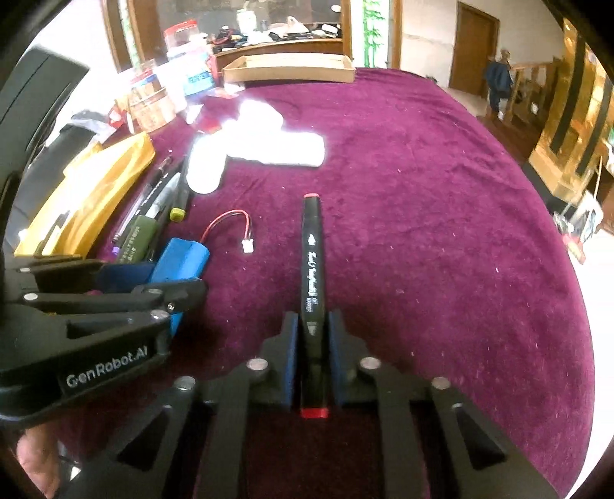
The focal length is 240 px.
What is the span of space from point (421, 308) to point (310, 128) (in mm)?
250

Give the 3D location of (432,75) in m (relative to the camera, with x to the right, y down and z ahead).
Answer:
(2.229, -3.289, 2.824)

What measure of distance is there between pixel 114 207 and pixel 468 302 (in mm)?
343

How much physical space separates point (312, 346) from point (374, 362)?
37mm

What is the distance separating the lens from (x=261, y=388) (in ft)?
0.229

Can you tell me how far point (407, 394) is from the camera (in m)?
0.066

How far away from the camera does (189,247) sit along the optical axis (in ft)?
0.472

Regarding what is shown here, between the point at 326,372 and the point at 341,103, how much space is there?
1.259 feet

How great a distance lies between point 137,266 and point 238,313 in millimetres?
76

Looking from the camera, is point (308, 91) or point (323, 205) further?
point (308, 91)

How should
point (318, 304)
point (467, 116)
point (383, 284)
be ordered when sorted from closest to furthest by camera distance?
point (318, 304) < point (383, 284) < point (467, 116)

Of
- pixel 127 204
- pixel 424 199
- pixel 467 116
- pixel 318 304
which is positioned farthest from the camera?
pixel 467 116

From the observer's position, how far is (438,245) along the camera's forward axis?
0.153m

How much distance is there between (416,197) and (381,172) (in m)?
0.043

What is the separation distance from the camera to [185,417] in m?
0.050

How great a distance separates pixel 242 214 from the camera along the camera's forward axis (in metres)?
0.183

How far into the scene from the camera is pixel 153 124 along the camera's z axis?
1.076ft

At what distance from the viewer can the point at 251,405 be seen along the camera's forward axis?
0.205ft

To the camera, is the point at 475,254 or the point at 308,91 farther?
the point at 308,91

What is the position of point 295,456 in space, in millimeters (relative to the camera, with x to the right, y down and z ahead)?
(-6, 97, 87)

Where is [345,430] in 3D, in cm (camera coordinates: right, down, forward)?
(1.9, 8.5, 9.4)

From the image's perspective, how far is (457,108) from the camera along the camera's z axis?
0.337 m

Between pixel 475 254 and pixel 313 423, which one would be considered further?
pixel 475 254
